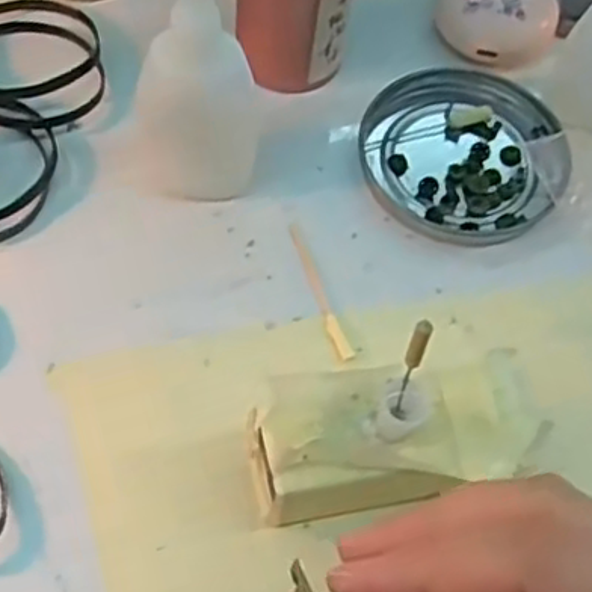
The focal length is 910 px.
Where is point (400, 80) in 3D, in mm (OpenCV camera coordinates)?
(42, -87, 376)

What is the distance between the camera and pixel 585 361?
0.324 m

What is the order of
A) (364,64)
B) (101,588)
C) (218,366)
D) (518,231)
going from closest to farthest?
(101,588) < (218,366) < (518,231) < (364,64)

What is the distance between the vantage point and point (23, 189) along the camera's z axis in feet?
1.111

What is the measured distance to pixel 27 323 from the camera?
310mm

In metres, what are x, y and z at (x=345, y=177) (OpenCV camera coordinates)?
(0.019, -0.045, 0.352)

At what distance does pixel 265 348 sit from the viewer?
0.315 m

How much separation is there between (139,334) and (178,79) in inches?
3.42

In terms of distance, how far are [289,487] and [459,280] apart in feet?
0.379

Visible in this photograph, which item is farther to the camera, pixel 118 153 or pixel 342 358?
pixel 118 153

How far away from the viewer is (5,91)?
354 millimetres

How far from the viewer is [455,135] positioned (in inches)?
14.58

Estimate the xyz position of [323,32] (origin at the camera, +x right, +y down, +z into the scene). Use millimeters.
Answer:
(10, -100, 351)

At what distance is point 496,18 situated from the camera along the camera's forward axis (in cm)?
37.6

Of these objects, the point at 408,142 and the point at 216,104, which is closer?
the point at 216,104

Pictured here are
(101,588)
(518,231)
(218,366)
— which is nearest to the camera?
(101,588)

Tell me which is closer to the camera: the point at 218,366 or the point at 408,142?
the point at 218,366

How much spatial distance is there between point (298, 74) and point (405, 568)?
0.235m

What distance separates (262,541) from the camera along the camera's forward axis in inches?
11.04

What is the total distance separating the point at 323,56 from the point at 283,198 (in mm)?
62

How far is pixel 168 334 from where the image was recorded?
1.030 feet

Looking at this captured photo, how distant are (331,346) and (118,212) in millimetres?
95

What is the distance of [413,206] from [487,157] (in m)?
0.038
